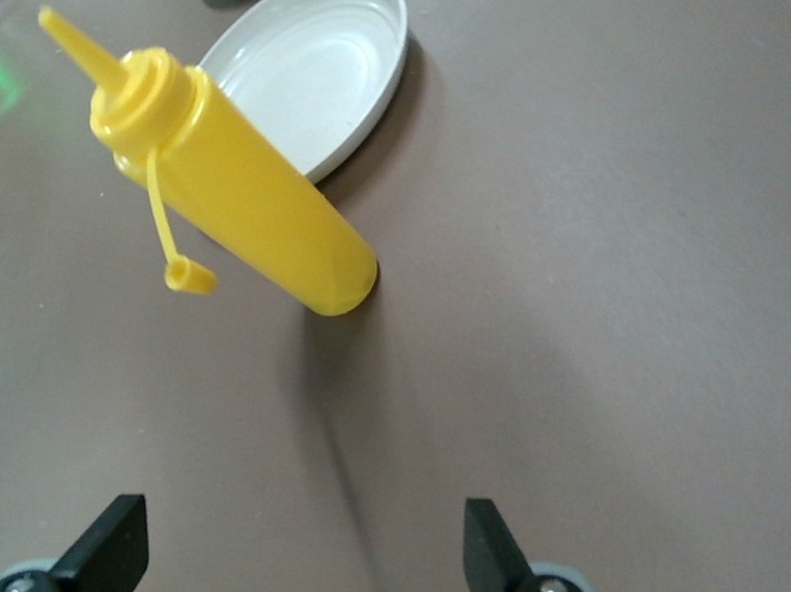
Relative to my fingertips, how far to the side is the yellow squeeze bottle? Report lengths in centimeters. Reply in plain English. Looks like 4.4 centimetres to the left.
What's the vertical misalignment between the gripper heading and the yellow squeeze bottle, seen in the wrist cam? Report lengths in centimeters. Reply in plain English. A correction of 11.5 centimetres up.
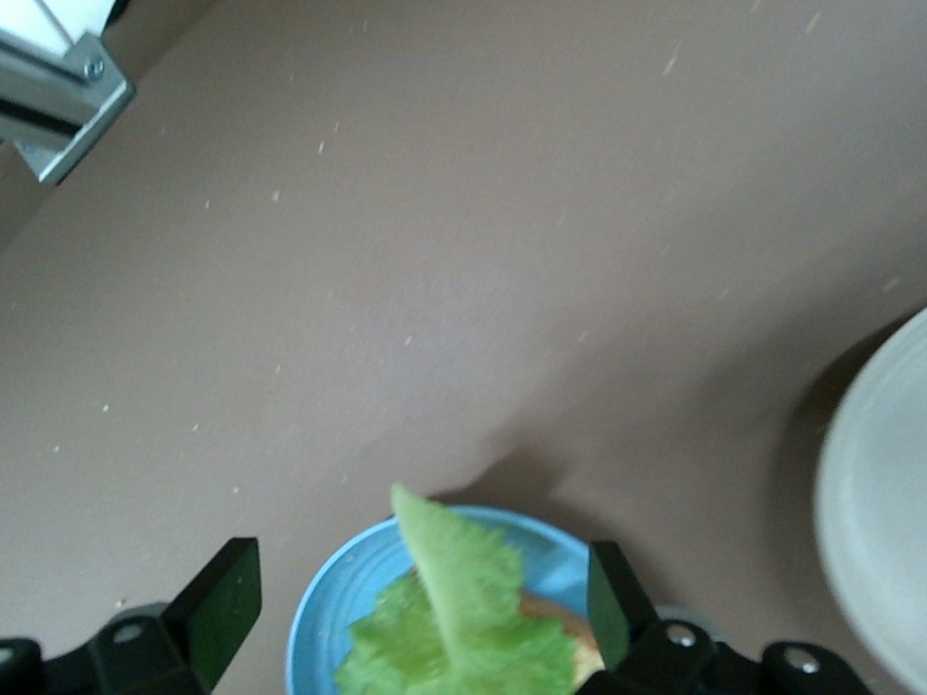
What's the vertical misalignment between the gripper heading and the lettuce leaf, seen in the wrist cam? Report lengths in centimeters. Reply in plain English. A correction of 7.6 centimetres down.
